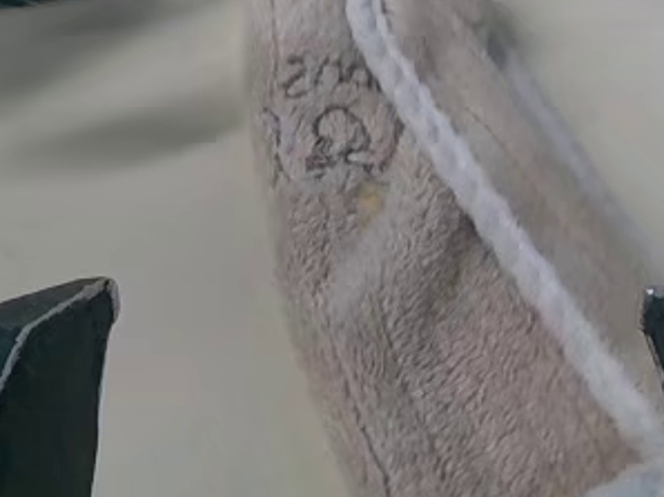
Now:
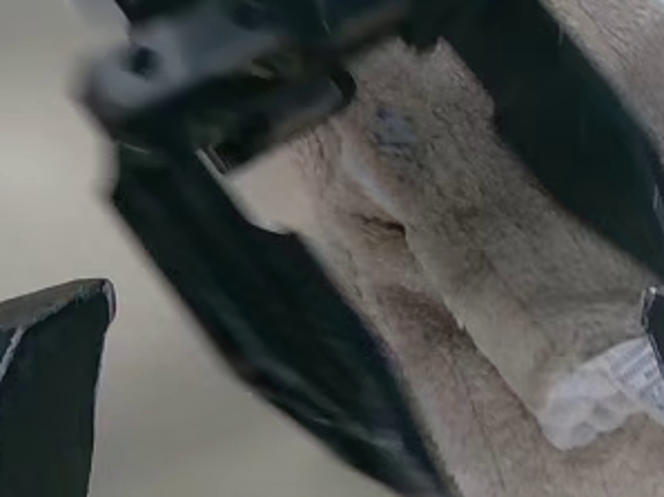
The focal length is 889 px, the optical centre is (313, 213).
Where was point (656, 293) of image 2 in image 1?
on the gripper
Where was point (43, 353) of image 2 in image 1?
on the gripper
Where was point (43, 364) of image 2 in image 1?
on the gripper
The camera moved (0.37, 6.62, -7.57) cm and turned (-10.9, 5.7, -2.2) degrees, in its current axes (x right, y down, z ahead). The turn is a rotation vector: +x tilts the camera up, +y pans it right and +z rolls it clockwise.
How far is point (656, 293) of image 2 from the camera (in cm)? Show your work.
In image 1: it moves with the camera, so can't triangulate
Depth ≈ 10.3 cm
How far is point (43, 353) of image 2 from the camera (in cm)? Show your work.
In image 1: it moves with the camera, so can't triangulate
Depth ≈ 8.0 cm
